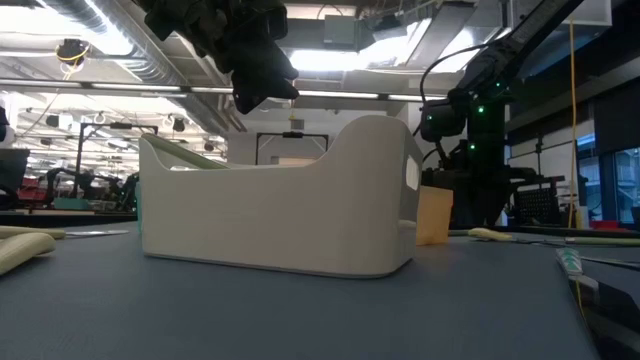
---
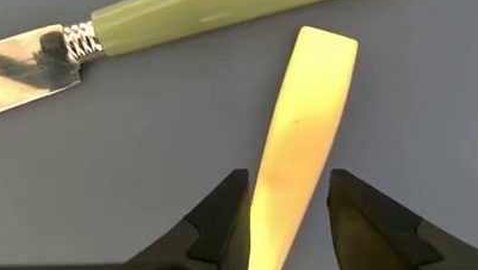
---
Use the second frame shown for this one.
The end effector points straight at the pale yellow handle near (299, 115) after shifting 0.3 cm right and 1.7 cm up.
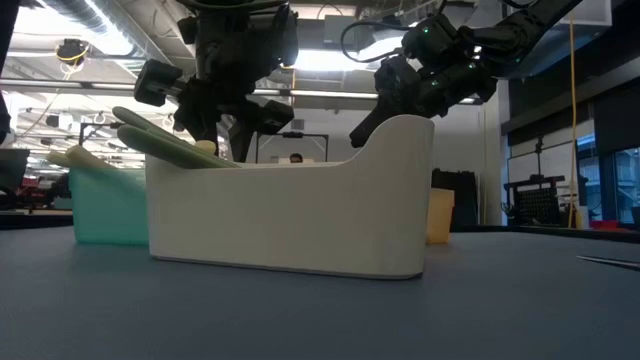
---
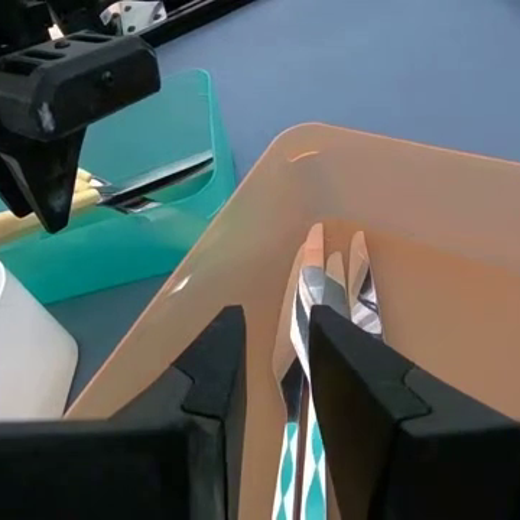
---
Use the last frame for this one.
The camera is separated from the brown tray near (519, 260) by 23.5 cm.
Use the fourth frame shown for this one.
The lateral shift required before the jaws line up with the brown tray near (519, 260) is 13.6 cm right.
